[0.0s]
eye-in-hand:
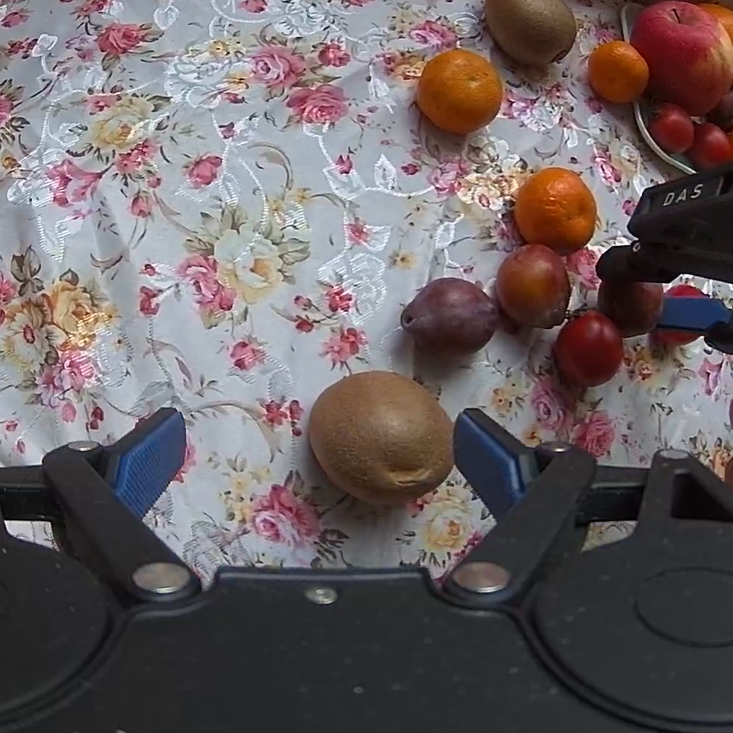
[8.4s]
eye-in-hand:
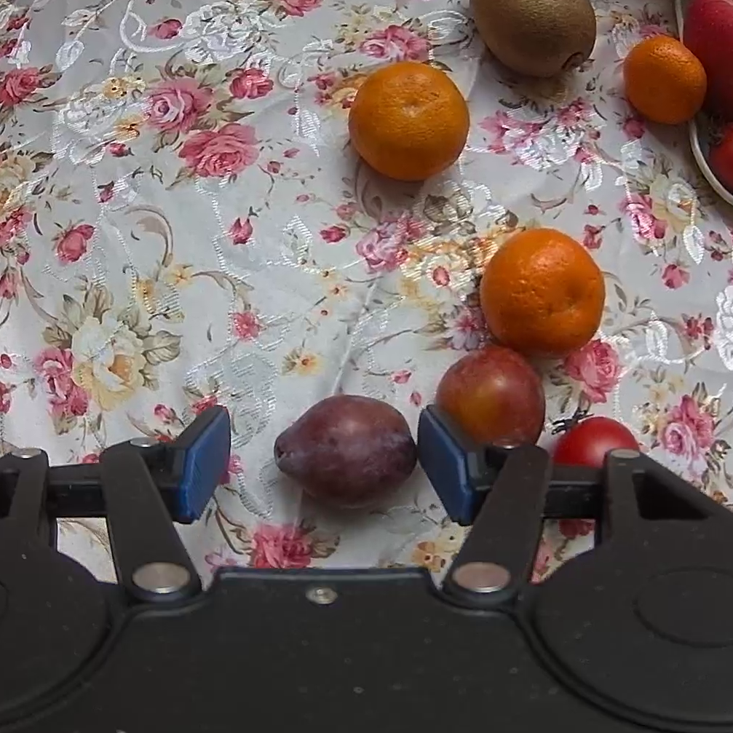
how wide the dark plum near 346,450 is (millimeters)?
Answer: 37
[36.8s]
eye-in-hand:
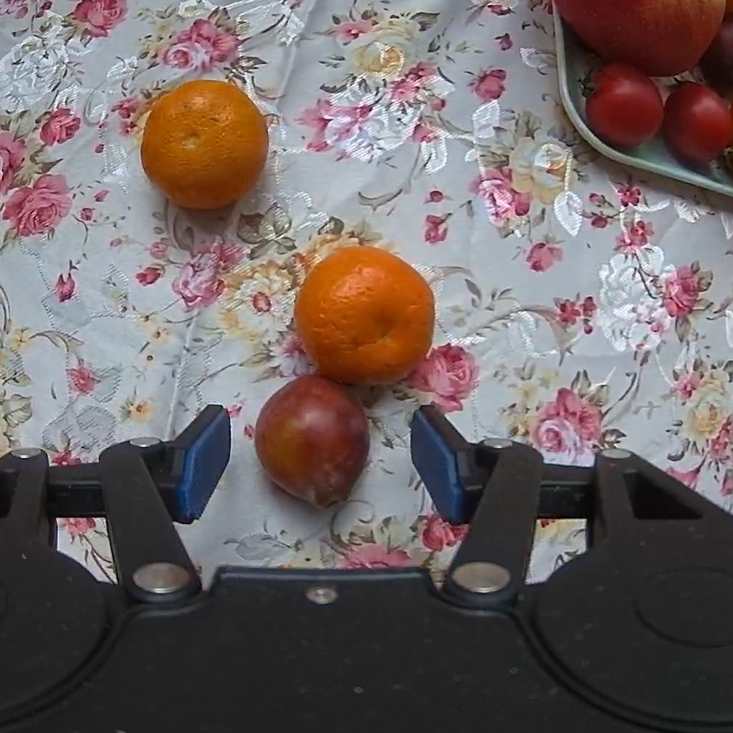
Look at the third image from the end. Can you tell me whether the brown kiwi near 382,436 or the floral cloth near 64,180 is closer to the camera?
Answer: brown kiwi
